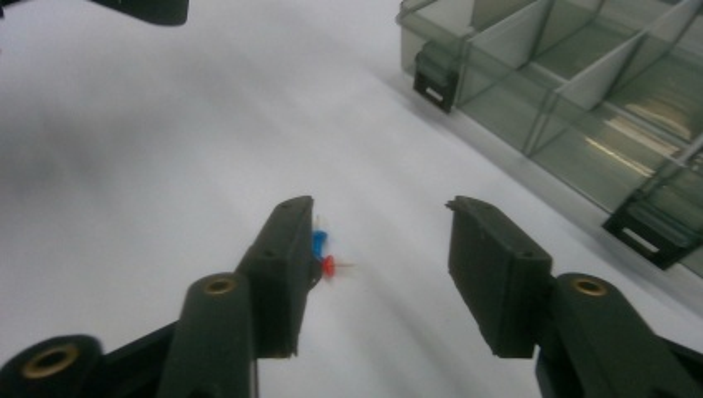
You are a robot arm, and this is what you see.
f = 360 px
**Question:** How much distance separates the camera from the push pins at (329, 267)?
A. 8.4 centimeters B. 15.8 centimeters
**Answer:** B

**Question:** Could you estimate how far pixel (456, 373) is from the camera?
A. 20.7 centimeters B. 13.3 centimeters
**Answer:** B

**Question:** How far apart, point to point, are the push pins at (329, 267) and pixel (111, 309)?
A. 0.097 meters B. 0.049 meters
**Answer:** A

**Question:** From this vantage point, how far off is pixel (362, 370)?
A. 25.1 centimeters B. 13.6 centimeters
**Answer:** B

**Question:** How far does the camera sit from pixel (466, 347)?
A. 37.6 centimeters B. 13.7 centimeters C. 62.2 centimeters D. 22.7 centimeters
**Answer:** B

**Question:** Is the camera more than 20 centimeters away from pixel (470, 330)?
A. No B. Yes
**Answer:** A

